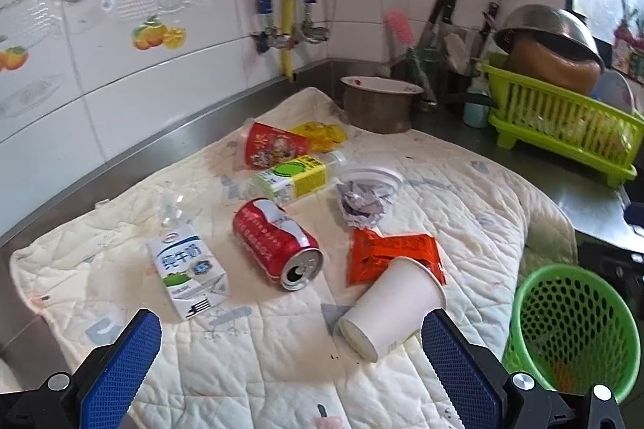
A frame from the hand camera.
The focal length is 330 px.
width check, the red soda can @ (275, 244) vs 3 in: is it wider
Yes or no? no
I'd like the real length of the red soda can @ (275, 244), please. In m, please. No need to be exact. 0.12 m
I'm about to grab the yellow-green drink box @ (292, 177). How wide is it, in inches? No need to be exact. 2 in
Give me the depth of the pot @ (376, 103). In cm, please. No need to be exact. 62 cm
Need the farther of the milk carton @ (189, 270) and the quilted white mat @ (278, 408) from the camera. the milk carton
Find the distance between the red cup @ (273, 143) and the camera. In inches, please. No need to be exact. 21 in
